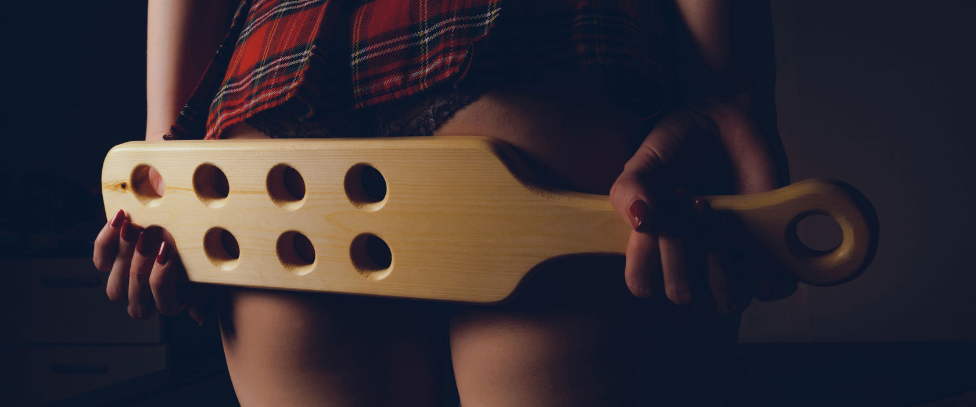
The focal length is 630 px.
1. Length of the straight line joining the surface at (623, 49) and the wooden paddle at (417, 213)?
[1] 62.3 cm [2] 14.9 cm [3] 30.4 cm
2
2. Depth of the wooden paddle at (417, 213) from the viewer?
[1] 63.1 cm [2] 36.6 cm
2
3. From the camera, how far is the surface at (258, 104)?
[1] 95.6 cm [2] 40.9 cm [3] 146.2 cm [4] 62.6 cm
2
